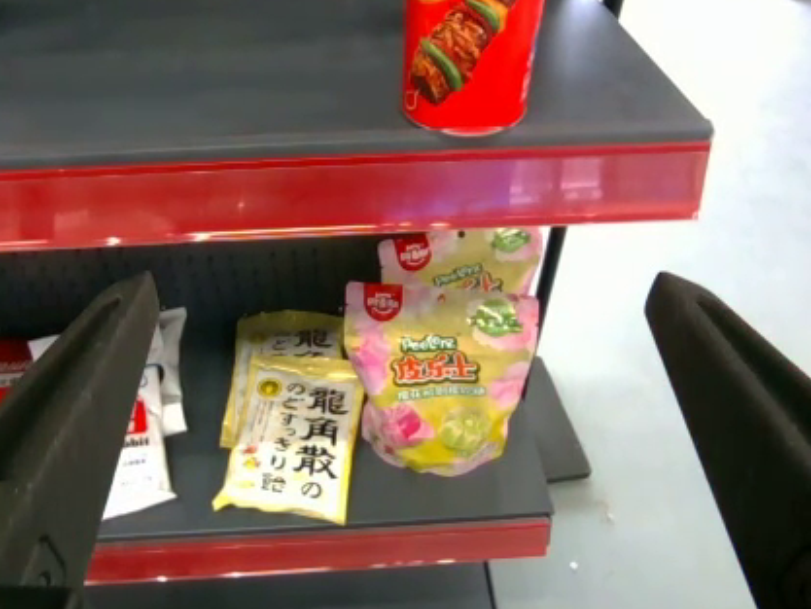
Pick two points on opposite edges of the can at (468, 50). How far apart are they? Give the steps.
Actual size ~ 6.0 cm
Opposite edges: (404, 49), (532, 52)
Size in pixels = sqrt((532 - 404)**2 + (52 - 49)**2) = 128 px
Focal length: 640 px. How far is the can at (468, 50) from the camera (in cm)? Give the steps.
Depth = focal length * actual size / size in pixels = 640 * 6.0 / 128 = 30.0 cm
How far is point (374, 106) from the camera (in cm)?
34.7
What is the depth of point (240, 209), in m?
0.32
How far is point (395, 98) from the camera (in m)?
0.35
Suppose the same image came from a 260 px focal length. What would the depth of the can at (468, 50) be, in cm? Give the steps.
Depth = focal length * actual size / size in pixels = 260 * 6.0 / 128 = 12.2 cm
